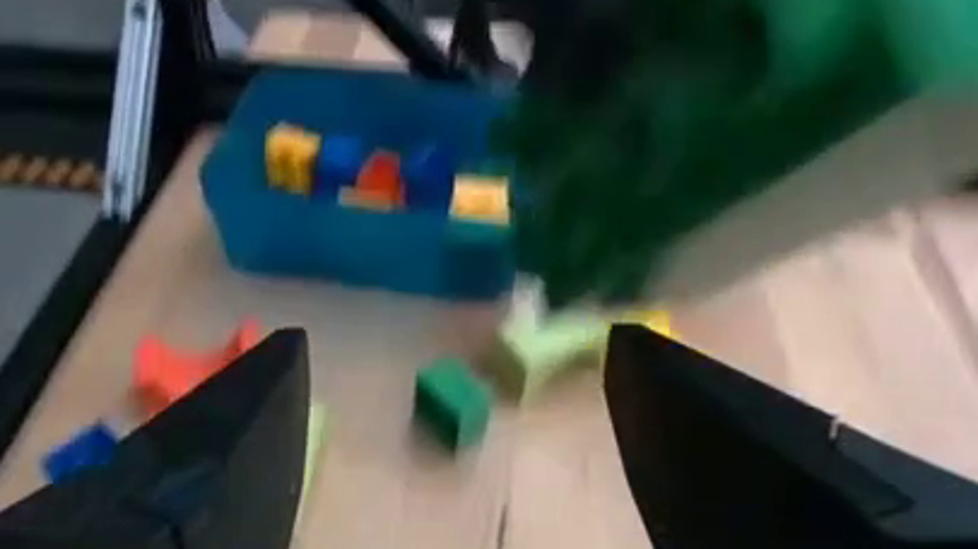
Looking at this photo, what's the depth of the green block at (451, 405) in millimetres? 356 millimetres
Gripper-frame vertical error to the green block at (451, 405) in millimetres? 136 millimetres down
